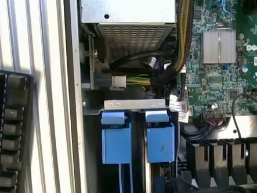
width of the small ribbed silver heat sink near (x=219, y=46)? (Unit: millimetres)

Around 44 millimetres.

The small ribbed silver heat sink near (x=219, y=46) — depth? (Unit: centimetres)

Around 30.0 centimetres.

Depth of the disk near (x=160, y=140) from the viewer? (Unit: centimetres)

Around 17.1 centimetres.

